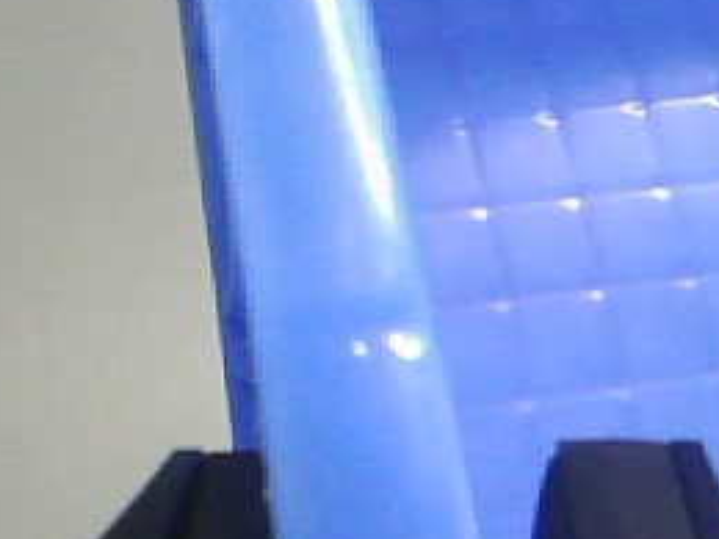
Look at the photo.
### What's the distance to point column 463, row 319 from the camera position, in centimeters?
29.3

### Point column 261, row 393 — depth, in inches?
4.8

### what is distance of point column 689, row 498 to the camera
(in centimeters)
10.1

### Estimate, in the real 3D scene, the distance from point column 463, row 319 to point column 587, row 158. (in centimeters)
5.0

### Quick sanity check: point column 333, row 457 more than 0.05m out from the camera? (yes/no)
yes

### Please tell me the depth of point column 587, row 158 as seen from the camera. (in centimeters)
31.1

